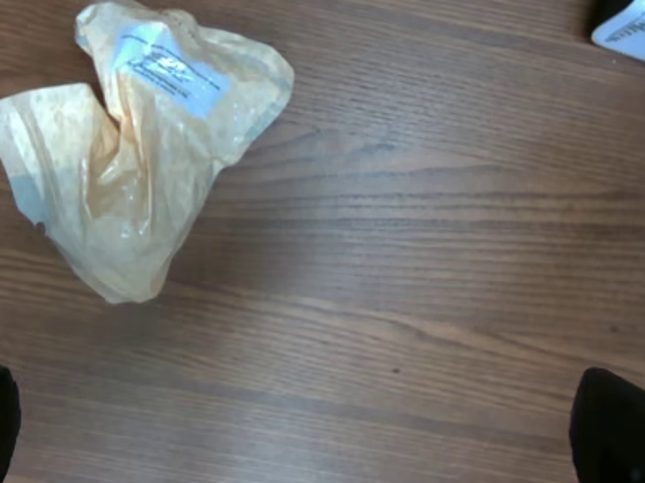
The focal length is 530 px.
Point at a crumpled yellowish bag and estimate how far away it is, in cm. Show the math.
Pixel: (149, 136)
Endpoints: (47, 237), (194, 20)
Apparent span = sqrt((194 - 47)**2 + (237 - 20)**2) = 262 px
True span ~ 16.1 cm
Depth = focal length * true span / apparent span = 530 * 16.1 / 262 = 32.6 cm
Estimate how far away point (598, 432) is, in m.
0.084
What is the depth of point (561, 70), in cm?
37.7
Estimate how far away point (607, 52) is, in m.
0.378
